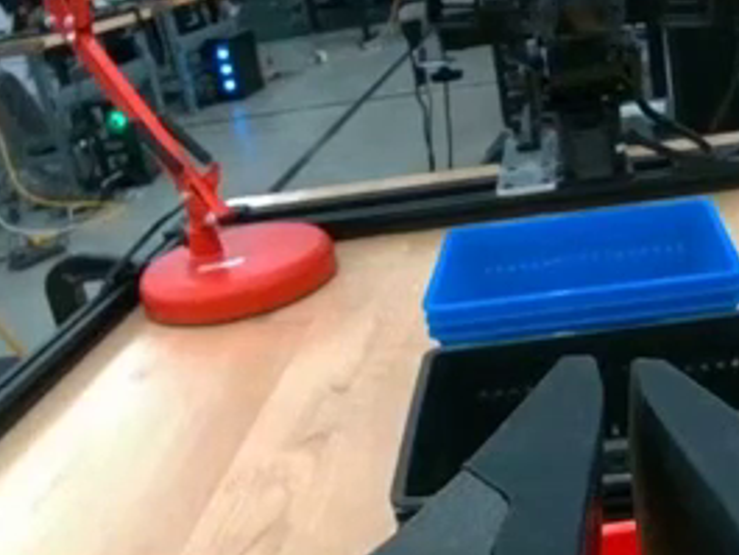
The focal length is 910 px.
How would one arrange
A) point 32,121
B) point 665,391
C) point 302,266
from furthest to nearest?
point 32,121 > point 302,266 > point 665,391

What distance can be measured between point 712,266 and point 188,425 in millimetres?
303

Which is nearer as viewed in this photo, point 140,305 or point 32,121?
point 140,305

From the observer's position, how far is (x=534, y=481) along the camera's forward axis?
0.072 meters

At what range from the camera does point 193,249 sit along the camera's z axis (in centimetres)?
72.1

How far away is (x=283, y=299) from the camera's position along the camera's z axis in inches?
26.41

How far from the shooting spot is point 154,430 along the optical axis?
537mm

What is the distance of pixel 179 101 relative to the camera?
15.768 ft

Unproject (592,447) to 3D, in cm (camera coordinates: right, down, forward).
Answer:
(2.0, 1.5, 7.8)

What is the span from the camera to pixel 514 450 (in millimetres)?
78

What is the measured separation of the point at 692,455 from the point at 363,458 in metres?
0.391

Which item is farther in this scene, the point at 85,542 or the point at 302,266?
the point at 302,266

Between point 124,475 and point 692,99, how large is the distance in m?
0.833

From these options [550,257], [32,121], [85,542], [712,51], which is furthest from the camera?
[32,121]

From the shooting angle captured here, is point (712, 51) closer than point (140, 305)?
No

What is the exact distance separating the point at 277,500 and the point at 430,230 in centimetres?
36.5

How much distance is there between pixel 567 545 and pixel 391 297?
587 millimetres

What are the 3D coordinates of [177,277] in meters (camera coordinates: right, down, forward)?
(-0.138, -0.001, 0.705)

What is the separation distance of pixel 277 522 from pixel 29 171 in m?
4.497

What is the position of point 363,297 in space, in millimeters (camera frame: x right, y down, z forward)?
(-1, 14, 660)

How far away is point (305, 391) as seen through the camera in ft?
1.768

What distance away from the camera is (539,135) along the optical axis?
2.669 feet

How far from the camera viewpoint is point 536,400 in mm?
91
